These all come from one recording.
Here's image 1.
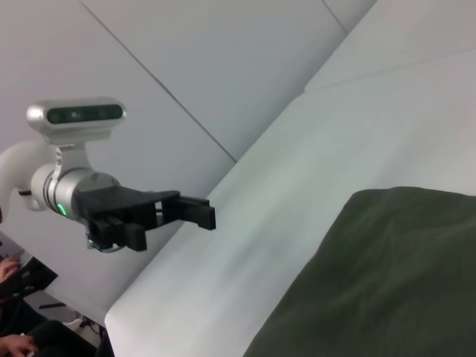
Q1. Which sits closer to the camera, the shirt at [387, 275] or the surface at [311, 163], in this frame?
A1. The shirt at [387, 275]

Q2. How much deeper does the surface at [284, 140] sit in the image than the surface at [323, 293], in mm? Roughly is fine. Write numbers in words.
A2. Four hundred seven millimetres

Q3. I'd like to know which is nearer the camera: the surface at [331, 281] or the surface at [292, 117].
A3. The surface at [331, 281]

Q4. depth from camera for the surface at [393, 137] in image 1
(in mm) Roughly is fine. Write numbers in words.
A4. Five hundred thirty-three millimetres

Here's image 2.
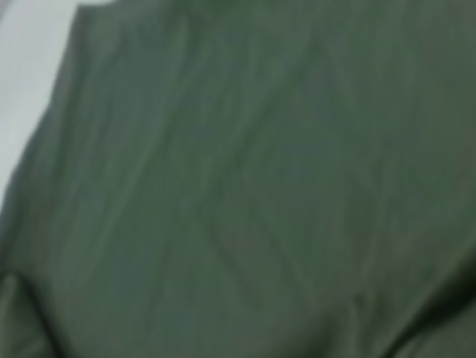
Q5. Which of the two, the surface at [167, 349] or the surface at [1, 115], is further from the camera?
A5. The surface at [1, 115]

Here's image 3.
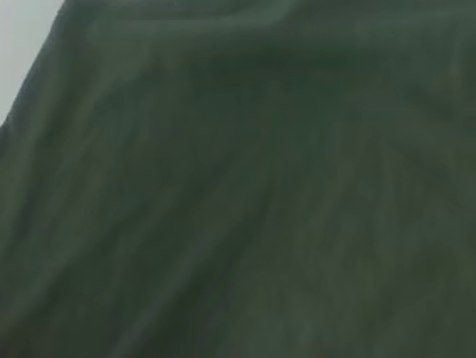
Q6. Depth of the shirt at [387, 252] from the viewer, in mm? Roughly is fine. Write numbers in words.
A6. Three hundred ninety-one millimetres

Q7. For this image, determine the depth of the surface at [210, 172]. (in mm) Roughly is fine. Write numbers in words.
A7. Four hundred eighty-four millimetres

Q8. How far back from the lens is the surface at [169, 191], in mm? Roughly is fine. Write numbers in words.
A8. Four hundred ninety-one millimetres

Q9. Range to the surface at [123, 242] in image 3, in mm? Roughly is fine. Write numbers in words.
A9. Four hundred eighty-four millimetres

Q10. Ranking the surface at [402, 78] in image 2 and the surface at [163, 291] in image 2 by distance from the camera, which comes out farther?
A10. The surface at [163, 291] in image 2

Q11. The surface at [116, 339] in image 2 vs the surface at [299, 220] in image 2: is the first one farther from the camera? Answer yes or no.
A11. Yes

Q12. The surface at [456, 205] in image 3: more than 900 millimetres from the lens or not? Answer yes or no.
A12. No

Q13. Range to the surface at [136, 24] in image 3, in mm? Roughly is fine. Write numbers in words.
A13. Six hundred twenty millimetres

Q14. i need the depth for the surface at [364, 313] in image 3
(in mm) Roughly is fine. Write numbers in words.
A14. Three hundred seventy-eight millimetres

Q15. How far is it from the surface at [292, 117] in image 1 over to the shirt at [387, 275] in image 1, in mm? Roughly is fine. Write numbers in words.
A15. Five hundred forty-three millimetres

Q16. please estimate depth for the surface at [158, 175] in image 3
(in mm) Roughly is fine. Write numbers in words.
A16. Five hundred three millimetres

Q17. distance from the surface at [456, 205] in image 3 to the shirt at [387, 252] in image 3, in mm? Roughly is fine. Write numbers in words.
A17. Thirty-two millimetres

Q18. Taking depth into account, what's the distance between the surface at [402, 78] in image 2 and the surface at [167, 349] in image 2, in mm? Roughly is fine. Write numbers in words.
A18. One hundred seventy-two millimetres

